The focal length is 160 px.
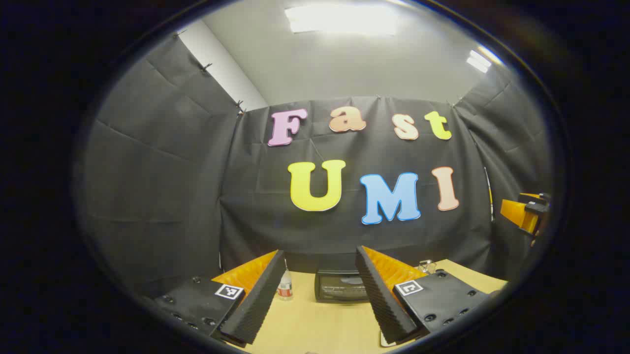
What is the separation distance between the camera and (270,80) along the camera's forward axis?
224.5 cm

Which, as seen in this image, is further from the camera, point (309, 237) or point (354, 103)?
point (354, 103)

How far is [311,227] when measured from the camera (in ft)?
2.906

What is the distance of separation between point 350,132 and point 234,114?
111.8 cm

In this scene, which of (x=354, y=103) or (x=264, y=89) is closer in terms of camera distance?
(x=354, y=103)

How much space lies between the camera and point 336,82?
216.3 cm

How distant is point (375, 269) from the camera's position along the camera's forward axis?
9.4 centimetres

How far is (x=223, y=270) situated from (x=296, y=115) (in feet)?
5.026

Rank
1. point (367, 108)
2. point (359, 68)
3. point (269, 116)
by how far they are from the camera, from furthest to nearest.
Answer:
point (359, 68), point (269, 116), point (367, 108)

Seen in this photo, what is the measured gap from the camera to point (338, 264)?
31.14 inches

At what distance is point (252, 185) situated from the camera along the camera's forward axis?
1.018 m

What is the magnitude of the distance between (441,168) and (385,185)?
47.0 centimetres

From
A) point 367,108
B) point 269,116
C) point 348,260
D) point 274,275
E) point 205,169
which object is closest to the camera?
point 274,275

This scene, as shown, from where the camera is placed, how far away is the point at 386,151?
95.0cm

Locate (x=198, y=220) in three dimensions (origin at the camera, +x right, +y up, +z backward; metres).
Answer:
(-0.710, -0.280, -0.737)

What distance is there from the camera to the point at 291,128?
1165mm

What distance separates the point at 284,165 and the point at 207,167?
0.549 metres

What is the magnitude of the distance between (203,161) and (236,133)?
1.516 feet

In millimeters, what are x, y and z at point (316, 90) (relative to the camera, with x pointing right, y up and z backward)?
(19, 1808, -2387)

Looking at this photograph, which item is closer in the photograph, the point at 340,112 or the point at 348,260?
the point at 348,260

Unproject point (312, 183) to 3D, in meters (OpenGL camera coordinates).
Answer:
(-0.015, -0.028, -0.968)

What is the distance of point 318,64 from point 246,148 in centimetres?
200.7

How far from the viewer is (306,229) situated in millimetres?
886
